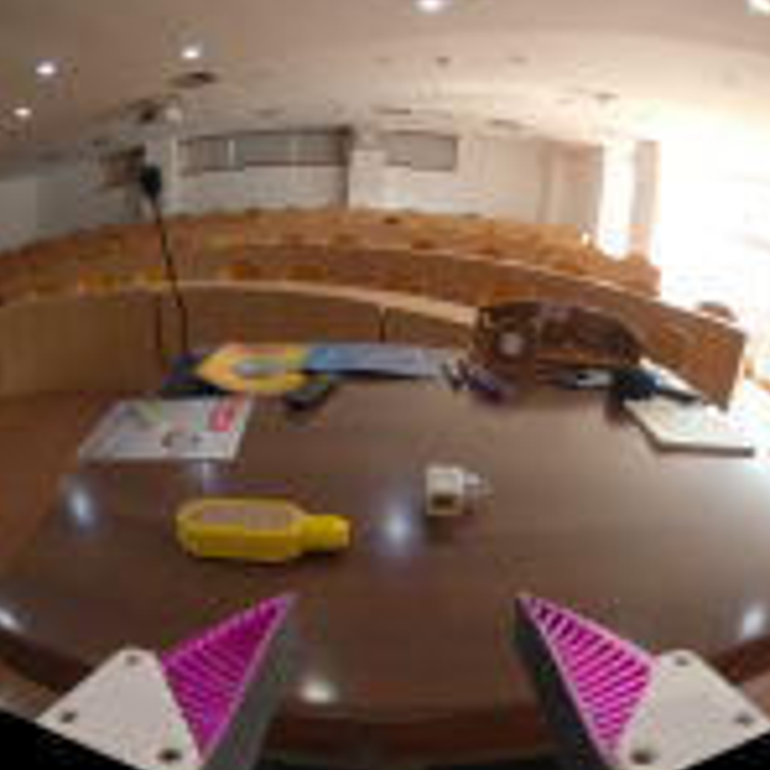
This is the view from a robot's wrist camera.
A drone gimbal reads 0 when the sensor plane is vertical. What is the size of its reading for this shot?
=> 23°
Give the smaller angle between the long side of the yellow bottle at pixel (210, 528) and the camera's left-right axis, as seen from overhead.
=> 4°
